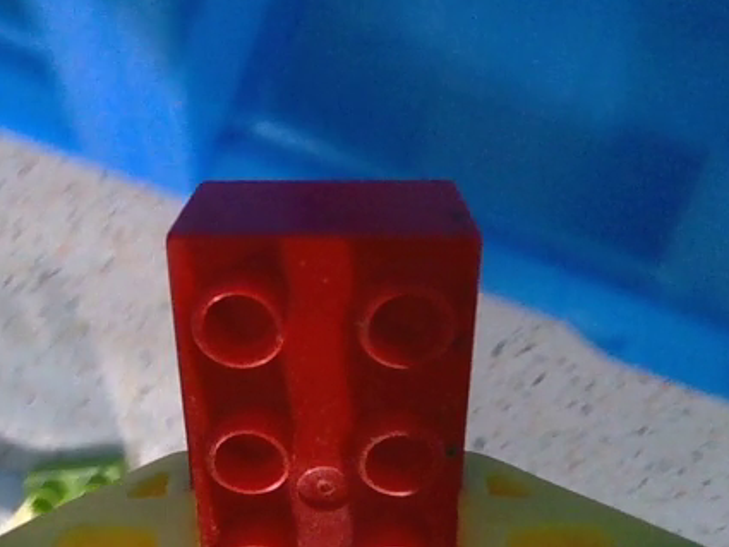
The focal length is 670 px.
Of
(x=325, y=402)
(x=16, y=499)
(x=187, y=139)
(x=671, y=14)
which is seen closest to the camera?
(x=325, y=402)

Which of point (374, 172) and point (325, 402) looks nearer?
point (325, 402)

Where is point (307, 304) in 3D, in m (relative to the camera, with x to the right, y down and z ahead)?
(-0.006, 0.003, 0.066)

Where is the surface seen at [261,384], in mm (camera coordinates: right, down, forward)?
(-11, 11, 69)

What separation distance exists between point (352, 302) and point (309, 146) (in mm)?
136

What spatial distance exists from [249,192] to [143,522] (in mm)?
38

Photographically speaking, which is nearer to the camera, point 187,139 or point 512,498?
point 512,498

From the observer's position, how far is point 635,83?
193 millimetres

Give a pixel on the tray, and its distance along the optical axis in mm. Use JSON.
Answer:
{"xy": [542, 33], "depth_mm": 190}

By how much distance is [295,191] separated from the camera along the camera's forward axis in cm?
7.7

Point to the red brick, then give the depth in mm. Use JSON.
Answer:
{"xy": [328, 410], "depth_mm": 70}

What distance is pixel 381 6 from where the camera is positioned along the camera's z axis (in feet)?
0.617

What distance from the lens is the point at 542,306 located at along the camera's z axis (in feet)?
0.504

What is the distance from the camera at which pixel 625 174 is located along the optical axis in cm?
19.8

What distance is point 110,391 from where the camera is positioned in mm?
216

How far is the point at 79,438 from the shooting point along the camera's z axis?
21.9 centimetres

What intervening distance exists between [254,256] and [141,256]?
6.04 inches

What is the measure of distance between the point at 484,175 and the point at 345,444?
14.0cm

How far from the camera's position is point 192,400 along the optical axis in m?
0.069
